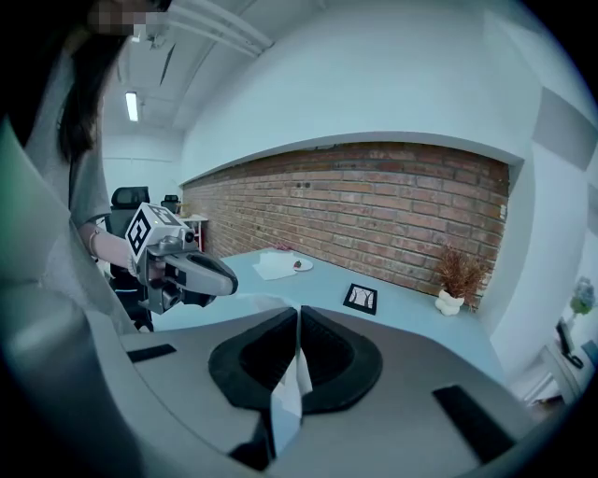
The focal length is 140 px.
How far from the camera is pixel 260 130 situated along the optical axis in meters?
0.88

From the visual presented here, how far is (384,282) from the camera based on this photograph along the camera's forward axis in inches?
24.61

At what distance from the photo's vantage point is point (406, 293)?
20.63 inches

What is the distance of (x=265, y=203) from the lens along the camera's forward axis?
110.4 centimetres

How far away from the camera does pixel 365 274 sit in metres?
0.69

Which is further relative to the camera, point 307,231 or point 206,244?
point 206,244

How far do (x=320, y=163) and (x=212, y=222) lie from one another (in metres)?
1.79

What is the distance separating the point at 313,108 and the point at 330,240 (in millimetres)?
758

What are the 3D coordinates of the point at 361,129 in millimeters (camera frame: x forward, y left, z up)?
(500, -265, 476)

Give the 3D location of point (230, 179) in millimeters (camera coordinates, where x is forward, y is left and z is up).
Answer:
(1442, 800, 662)

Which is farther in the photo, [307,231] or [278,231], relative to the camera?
[278,231]

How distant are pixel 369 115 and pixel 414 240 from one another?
0.60 metres

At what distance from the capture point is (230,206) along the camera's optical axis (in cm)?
148.5

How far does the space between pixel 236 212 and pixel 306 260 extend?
3.348 ft

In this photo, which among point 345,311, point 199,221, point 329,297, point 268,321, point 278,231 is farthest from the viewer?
point 199,221

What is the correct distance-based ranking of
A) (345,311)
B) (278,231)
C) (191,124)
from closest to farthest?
(345,311), (278,231), (191,124)

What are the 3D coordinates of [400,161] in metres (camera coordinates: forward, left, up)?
(0.533, -0.468, 0.356)

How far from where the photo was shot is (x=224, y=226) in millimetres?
1617

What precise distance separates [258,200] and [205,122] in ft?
6.75

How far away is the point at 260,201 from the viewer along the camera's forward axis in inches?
45.03

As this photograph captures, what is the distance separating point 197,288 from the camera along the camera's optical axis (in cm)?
14.5

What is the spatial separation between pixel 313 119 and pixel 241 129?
2.633 feet
